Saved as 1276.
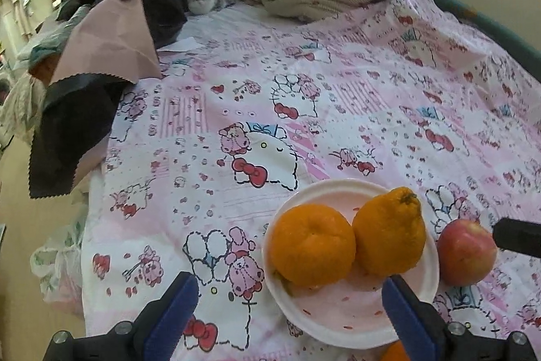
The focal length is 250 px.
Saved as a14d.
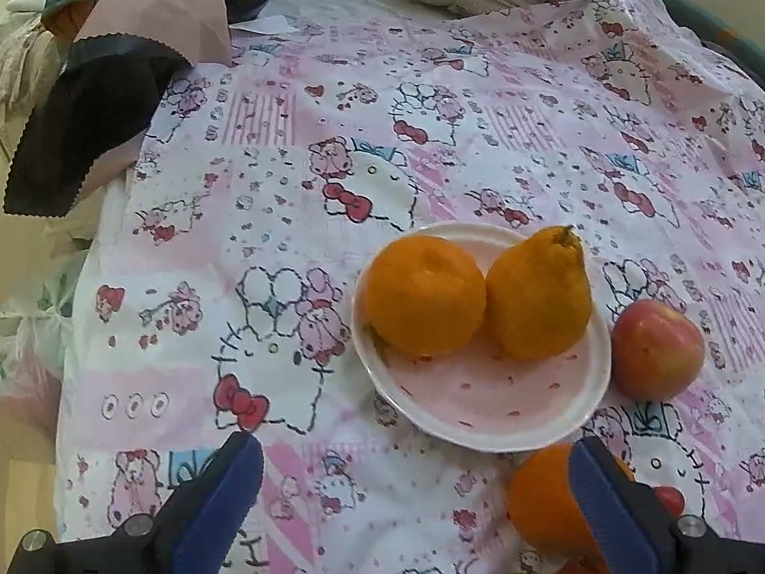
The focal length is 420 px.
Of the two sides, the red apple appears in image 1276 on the right.
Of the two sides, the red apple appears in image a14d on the right.
